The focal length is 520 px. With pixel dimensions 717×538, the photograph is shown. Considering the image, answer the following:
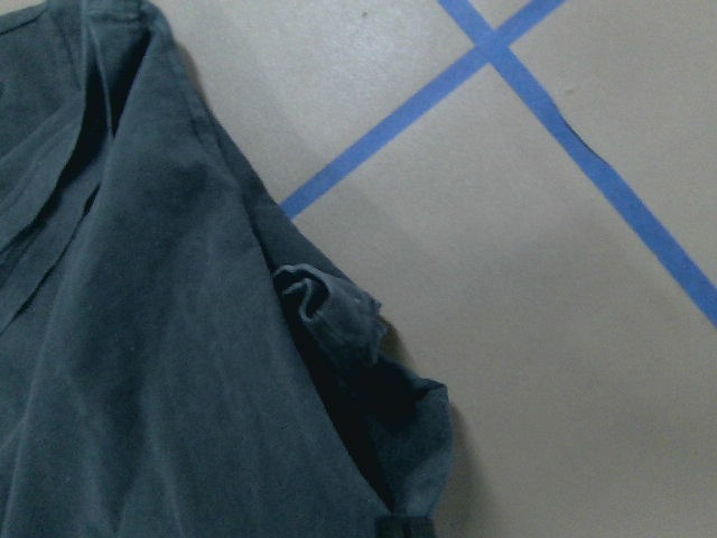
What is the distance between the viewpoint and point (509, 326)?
8.57 inches

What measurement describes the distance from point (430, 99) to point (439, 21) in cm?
3.6

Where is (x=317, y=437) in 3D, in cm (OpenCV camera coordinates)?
(-1.5, 6.0, 18.4)

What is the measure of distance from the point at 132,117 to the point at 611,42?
0.691 ft

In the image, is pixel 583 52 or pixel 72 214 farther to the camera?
pixel 72 214

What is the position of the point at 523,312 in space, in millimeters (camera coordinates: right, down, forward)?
(68, 19, 217)

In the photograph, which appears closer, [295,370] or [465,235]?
[295,370]

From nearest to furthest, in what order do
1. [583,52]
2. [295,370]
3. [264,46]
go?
[295,370] < [583,52] < [264,46]

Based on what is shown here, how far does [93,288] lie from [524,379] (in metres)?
0.185

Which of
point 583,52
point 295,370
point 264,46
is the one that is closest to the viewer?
point 295,370

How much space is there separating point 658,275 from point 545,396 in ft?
0.216

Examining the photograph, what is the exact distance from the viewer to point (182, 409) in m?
0.213

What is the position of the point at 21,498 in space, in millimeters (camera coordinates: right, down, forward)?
(-145, 99, 221)

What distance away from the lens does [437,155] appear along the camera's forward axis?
0.229 metres

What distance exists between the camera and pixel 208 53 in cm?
25.9

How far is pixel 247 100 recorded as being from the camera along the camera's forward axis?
0.252 meters

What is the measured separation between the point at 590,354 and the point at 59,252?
25.3cm

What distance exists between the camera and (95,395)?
8.56 inches

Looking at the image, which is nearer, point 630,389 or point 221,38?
point 630,389

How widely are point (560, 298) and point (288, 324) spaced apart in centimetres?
11.2

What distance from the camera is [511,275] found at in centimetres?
21.9

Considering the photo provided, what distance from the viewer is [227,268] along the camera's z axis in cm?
21.6

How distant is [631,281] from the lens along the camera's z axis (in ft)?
0.681
